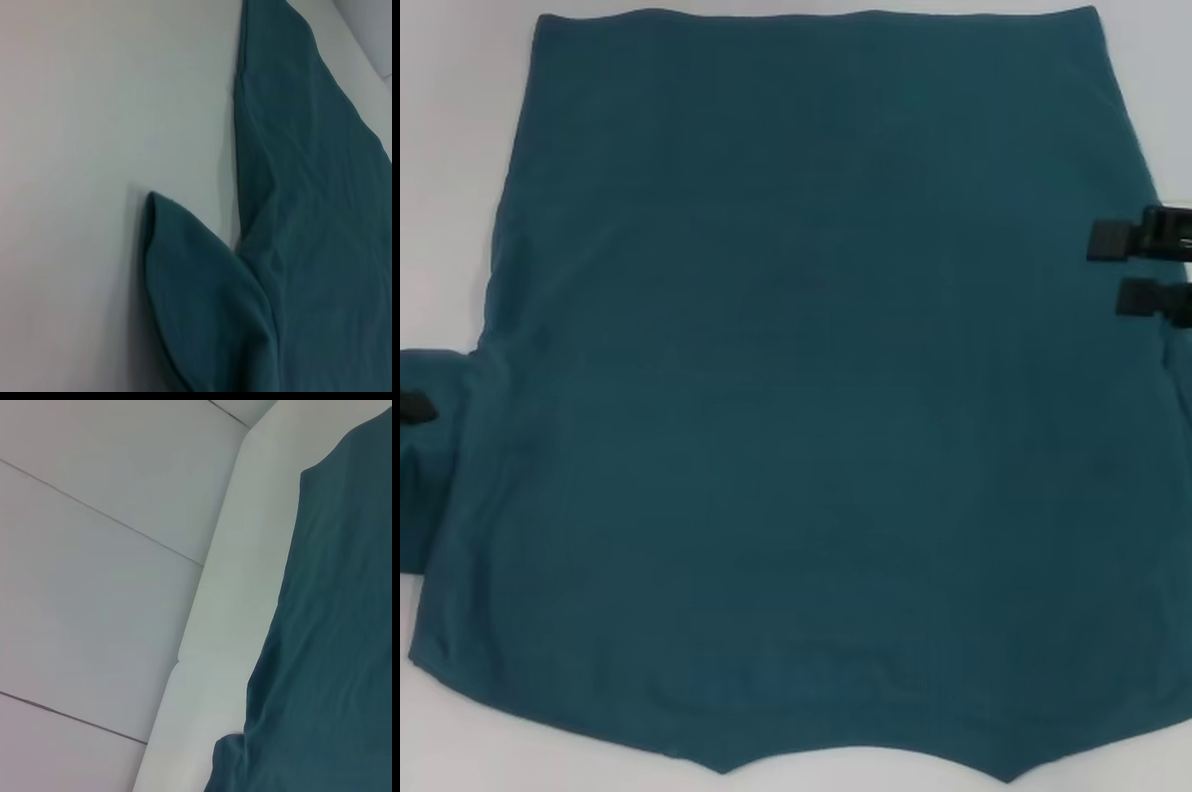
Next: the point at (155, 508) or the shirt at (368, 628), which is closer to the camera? the shirt at (368, 628)
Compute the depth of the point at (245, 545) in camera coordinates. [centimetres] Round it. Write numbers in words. eighty-seven centimetres
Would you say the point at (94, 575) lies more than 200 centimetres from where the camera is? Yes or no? no
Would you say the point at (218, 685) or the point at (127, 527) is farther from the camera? the point at (127, 527)
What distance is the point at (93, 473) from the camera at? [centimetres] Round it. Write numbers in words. ninety-eight centimetres
